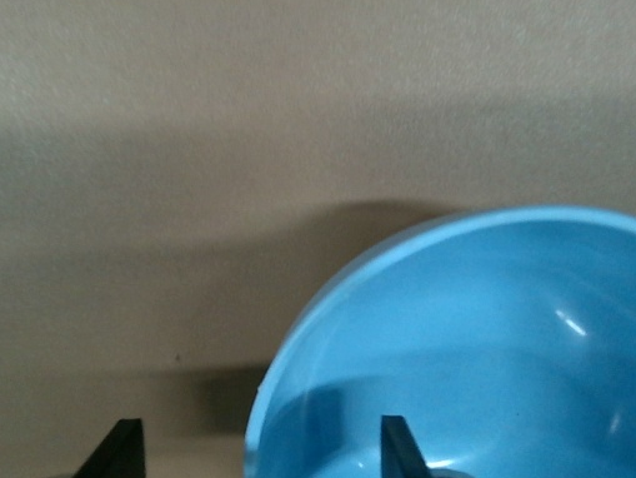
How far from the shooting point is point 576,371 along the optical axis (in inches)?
6.35

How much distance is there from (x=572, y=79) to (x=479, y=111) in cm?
3.0

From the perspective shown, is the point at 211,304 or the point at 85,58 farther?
the point at 211,304

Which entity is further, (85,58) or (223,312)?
(223,312)

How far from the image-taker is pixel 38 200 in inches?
5.82

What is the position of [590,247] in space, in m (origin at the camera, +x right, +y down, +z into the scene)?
(0.070, 0.002, 0.128)

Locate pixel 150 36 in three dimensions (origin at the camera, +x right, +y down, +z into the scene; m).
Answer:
(-0.049, -0.059, 0.140)

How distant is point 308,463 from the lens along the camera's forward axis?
0.151 meters

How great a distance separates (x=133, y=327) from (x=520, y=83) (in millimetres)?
147

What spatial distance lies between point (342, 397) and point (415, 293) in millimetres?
42

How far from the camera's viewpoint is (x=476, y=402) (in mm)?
167

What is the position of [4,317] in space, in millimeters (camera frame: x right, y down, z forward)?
(-105, 26, 156)

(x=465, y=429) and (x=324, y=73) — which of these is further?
(x=465, y=429)

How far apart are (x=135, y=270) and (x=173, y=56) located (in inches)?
2.67

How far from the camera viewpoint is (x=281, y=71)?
0.477ft

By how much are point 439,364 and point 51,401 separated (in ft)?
0.443

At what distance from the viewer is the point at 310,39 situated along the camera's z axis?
0.144m

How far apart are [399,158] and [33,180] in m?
0.115

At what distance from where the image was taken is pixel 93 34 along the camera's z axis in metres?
0.138

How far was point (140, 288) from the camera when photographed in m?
0.157

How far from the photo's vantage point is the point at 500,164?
158mm
